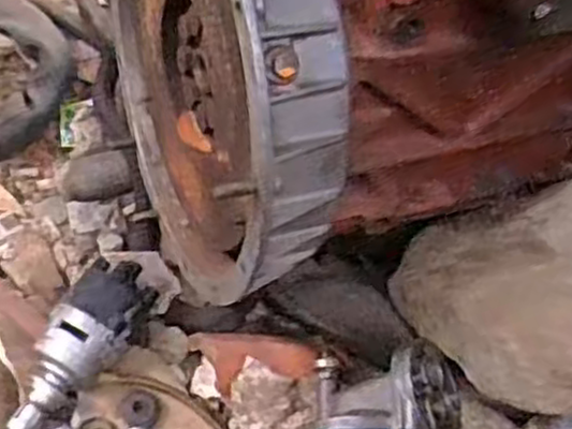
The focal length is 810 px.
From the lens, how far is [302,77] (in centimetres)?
48.3

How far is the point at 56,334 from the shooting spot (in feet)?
2.224

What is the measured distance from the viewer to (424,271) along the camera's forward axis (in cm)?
65.2

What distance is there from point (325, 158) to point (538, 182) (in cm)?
29.4

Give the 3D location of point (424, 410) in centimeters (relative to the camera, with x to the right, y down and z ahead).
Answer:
(9.8, 14.1, 60.1)

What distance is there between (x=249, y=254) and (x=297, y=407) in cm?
21.9

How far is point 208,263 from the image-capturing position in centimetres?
65.1

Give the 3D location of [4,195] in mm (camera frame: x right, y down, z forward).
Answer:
(-300, -20, 834)

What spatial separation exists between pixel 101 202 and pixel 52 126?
0.130 metres

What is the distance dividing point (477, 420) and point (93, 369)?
0.322 metres

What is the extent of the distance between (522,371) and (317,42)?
0.261 meters

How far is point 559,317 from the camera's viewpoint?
22.72 inches

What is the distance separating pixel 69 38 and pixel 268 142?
0.586 metres

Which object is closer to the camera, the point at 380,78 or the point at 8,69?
the point at 380,78

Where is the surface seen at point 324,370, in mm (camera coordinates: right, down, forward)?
(31, 128, 674)

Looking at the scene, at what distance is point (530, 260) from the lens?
0.608 metres

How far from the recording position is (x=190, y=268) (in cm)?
68.9

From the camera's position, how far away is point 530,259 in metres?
0.609

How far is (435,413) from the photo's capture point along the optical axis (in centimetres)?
61.0
